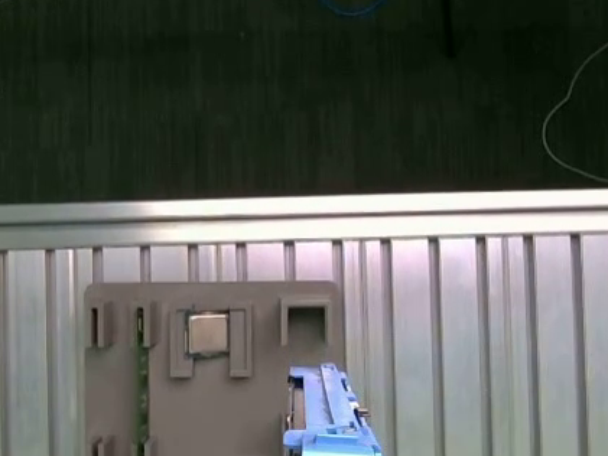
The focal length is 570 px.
(1) How long would a straight line from point x=409, y=28 to point x=165, y=0 be (feet)? Digits only.
Solution: 1.8
(2) How long would a straight line from point x=202, y=38 to point x=309, y=3 be (feet)? Digits only.
Solution: 0.8
(3) How long would a straight line from point x=403, y=74 to point x=459, y=323 be (feet)? Digits only.
Solution: 3.1
(4) Say the depth of point x=165, y=0. Measure in feet. Digits only.
Solution: 4.3
(5) Tell me which of point x=309, y=3 and point x=459, y=323 sits nearer to the lens.
Solution: point x=459, y=323
